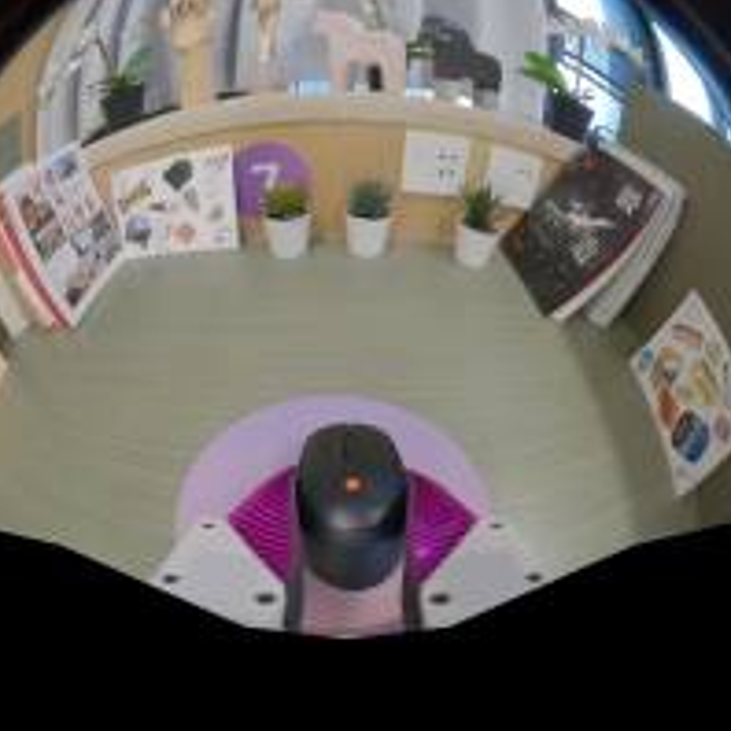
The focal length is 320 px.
**Question:** Between point [371, 238] and point [145, 544], which is further from where the shot was taken?
**Answer:** point [371, 238]

**Question:** Between point [426, 459] and point [452, 297], which is further from where the shot was taken?
**Answer:** point [452, 297]

**Question:** Between point [311, 171] and point [356, 618], which is further from where the shot was taken?
**Answer:** point [311, 171]

**Question:** How far does the camera sit from point [223, 149] (millimeters)? Leave out the unit.
**Answer:** 317

**Question:** If you stretched a string from point [311, 171] straight to point [356, 618], how long would it be (millimeters)? Leave out the unit.
**Answer:** 466

**Question:** Determine the distance from point [371, 238] to point [426, 459]. (Unit: millimeters) Leave out the unit.
**Answer:** 279

**Question:** What is the Euclidean distance between point [452, 297] and point [145, 544] (millimeters)? Leave out the unit.
**Answer:** 402

